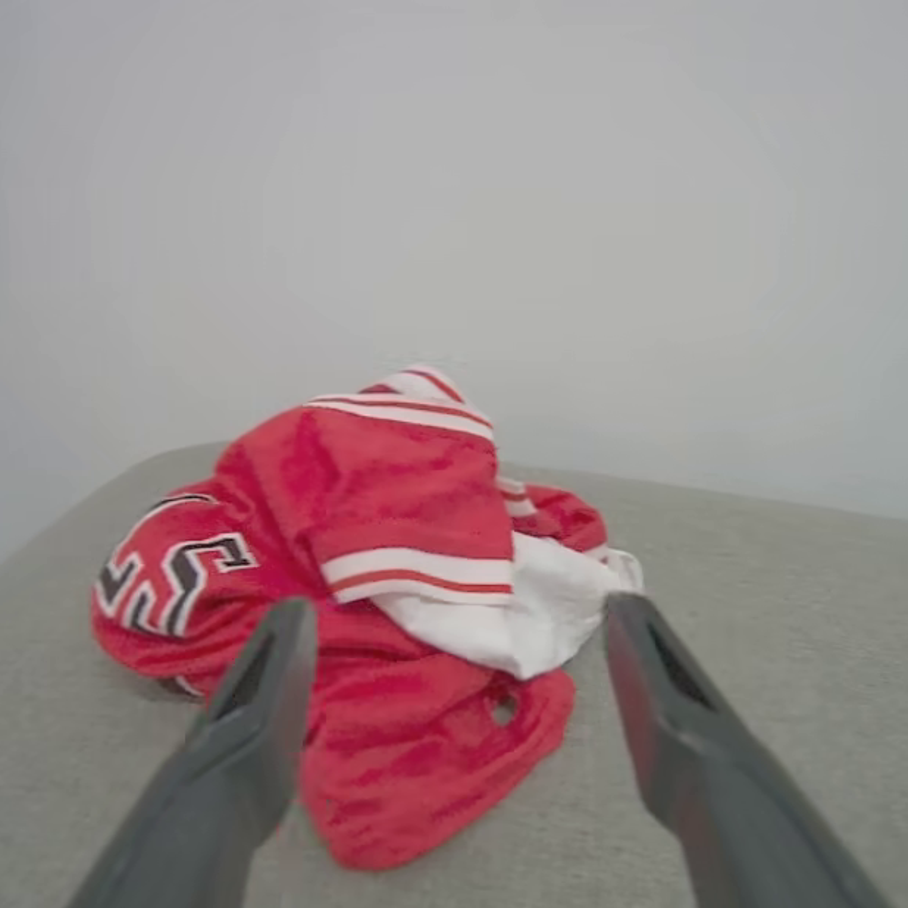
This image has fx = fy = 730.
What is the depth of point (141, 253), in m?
0.615
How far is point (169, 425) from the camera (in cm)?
69.3
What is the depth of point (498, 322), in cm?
59.6
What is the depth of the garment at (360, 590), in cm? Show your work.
Real size ≈ 17.1 cm
Edge pixels: (218, 462), (545, 757)
Size in pixels = sqrt((545 - 218)^2 + (757 - 462)^2) = 440 px
Distance from the camera = focal length * real size / size in pixels = 730 * 17.1 / 440 = 28.4 cm
